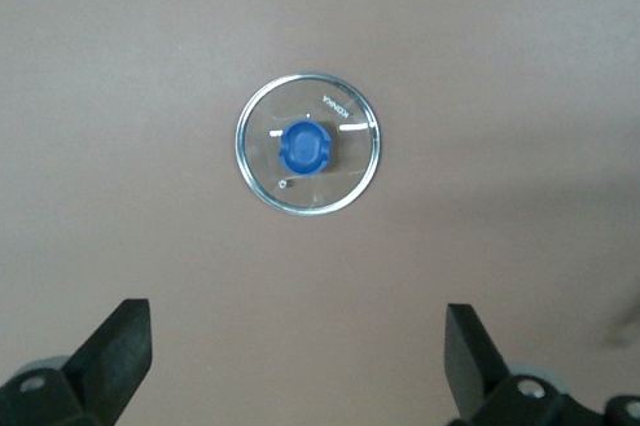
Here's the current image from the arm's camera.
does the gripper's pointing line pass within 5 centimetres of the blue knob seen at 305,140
yes
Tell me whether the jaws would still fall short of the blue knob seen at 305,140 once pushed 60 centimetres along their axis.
no
